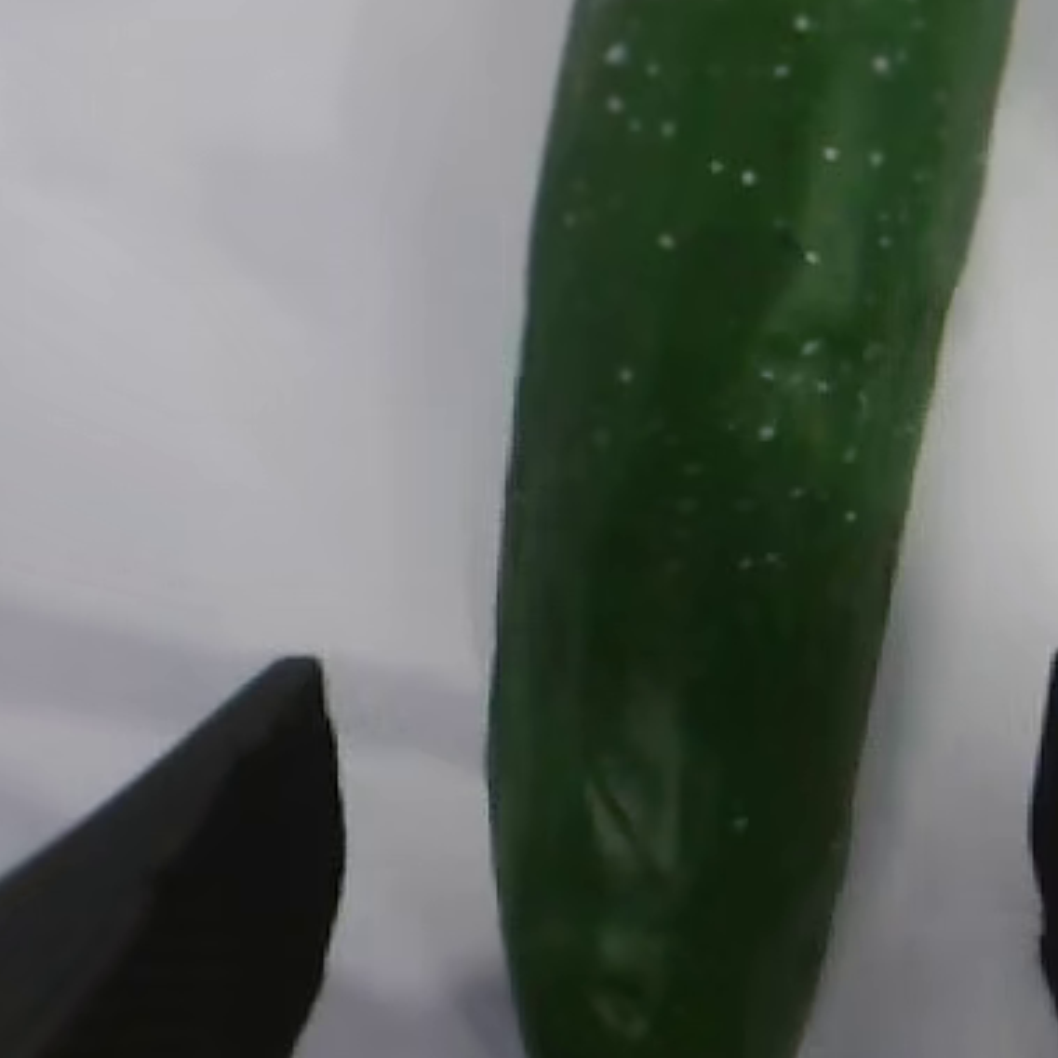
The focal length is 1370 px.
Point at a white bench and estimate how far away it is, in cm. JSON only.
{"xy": [132, 261], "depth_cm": 18.8}
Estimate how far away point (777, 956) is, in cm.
15.2
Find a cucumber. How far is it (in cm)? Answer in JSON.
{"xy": [743, 484], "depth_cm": 13.3}
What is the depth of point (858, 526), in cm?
13.9
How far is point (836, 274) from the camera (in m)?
0.131
